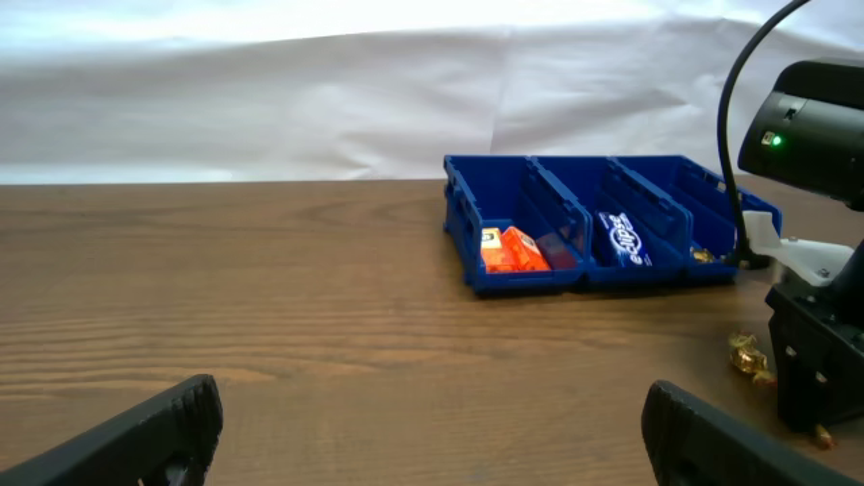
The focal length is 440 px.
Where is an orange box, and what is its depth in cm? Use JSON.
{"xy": [520, 243], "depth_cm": 41.9}
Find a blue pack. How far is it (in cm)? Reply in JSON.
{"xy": [623, 250], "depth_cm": 41.9}
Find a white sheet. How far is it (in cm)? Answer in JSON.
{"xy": [205, 89], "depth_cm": 52.4}
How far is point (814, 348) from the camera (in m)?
0.25
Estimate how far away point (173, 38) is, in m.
0.49
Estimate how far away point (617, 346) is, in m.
0.36
